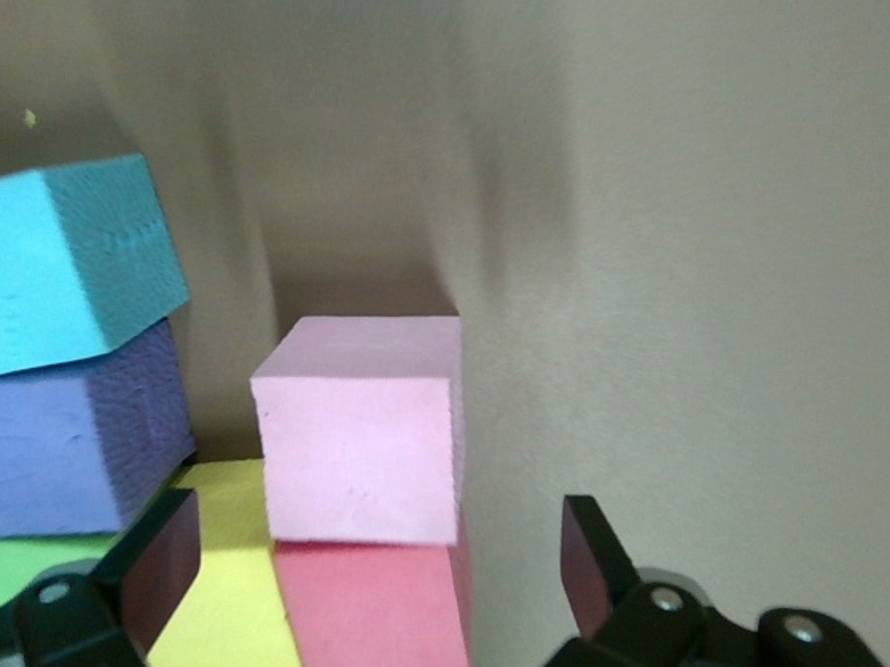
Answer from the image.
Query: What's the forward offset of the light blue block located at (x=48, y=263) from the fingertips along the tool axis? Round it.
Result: 0.03 metres.
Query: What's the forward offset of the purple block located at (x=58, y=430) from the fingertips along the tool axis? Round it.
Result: 0.04 metres.
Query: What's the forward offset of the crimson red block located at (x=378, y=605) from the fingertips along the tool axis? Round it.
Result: 0.04 metres.
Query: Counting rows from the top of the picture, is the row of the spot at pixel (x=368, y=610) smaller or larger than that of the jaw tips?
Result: Larger.
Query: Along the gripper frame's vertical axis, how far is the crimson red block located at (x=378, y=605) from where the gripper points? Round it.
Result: 0.05 metres down.
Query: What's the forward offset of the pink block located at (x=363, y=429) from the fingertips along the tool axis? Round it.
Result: 0.02 metres.
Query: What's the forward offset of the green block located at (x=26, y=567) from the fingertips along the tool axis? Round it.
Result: 0.05 metres.
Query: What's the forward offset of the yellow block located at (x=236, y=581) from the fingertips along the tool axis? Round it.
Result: 0.04 metres.
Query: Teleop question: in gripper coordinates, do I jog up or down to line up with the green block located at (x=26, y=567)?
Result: Down.
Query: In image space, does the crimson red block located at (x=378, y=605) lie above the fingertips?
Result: No.
